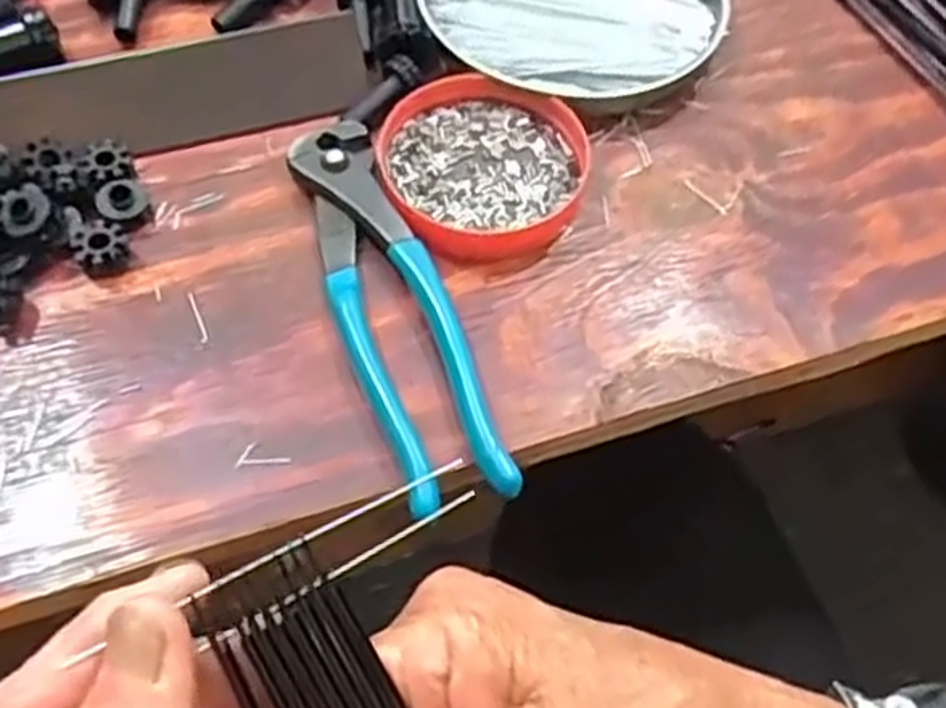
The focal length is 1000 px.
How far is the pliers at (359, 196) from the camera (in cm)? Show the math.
Opposite edges: (317, 130), (504, 494)
Actual span across the view ≈ 14.6 cm
Span in pixels = √((504 − 317)² + (494 − 130)²) = 409 px
Distance from the camera = focal length × actual span / span in pixels = 1000 × 14.6 / 409 = 35.7 cm
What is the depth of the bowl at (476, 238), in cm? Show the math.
Opposite edges: (375, 161), (591, 161)
Actual span across the view ≈ 8.4 cm
Span in pixels = 591 − 375 = 216 px
Distance from the camera = focal length × actual span / span in pixels = 1000 × 8.4 / 216 = 38.9 cm
